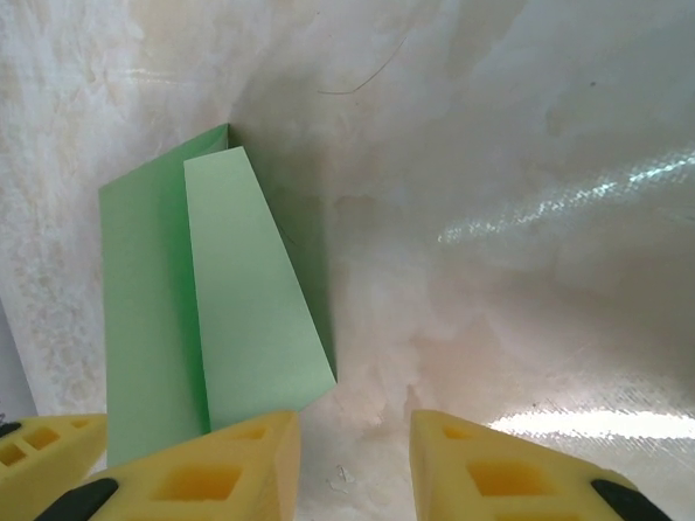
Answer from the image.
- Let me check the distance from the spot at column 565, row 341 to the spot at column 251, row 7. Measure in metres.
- 0.143 m.
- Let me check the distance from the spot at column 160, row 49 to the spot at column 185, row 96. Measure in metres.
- 0.027 m.
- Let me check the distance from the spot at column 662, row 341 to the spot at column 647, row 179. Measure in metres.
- 0.033 m.
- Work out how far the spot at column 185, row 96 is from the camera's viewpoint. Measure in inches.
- 7.7 in.
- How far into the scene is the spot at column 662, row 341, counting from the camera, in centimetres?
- 9.3 cm.
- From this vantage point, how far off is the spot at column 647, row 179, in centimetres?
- 8.9 cm.
